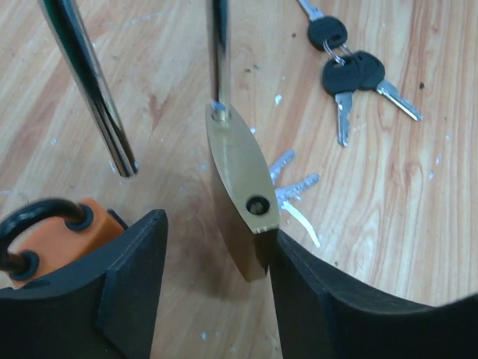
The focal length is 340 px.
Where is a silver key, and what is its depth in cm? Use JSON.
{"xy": [387, 89], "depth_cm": 19.6}
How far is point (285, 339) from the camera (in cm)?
11.4
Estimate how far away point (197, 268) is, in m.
0.164
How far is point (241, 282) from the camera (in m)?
0.162
